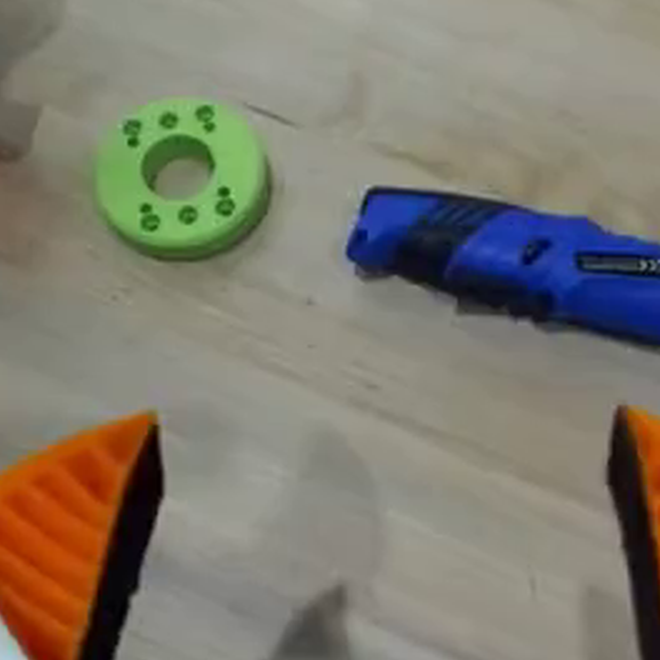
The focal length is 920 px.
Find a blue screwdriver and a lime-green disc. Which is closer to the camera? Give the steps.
Blue screwdriver: at (538, 266), depth ≈ 42.9 cm
Lime-green disc: at (178, 128), depth ≈ 47.8 cm
Depths: 42.9 < 47.8
Closer: blue screwdriver
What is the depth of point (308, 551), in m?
0.427
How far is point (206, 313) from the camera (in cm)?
46.6
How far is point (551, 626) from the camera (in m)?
0.415
